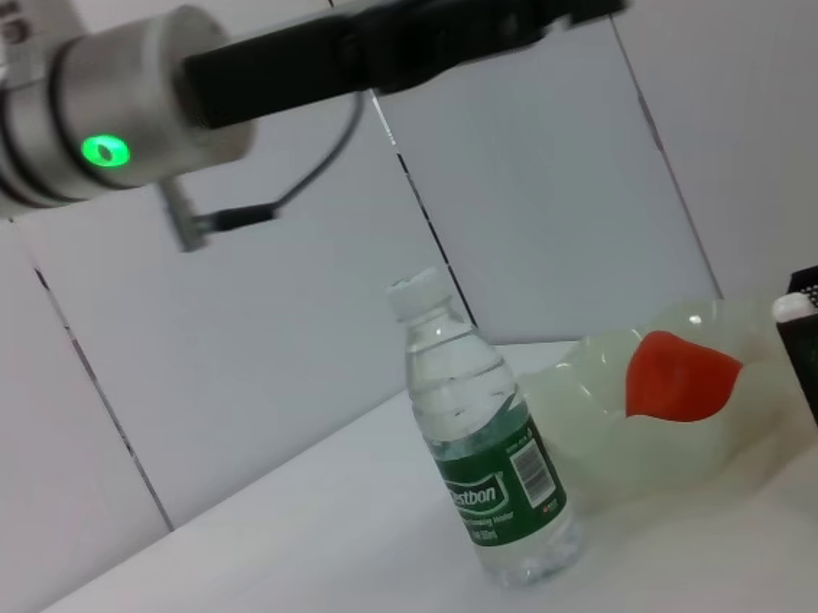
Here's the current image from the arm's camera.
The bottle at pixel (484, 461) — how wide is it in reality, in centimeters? 5.8 cm
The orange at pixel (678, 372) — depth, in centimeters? 52.7 cm
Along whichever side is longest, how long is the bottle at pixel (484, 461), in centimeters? 17.1 cm
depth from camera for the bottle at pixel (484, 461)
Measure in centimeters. 45.2 cm
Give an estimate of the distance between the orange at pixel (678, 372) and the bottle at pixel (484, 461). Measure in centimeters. 14.5 cm
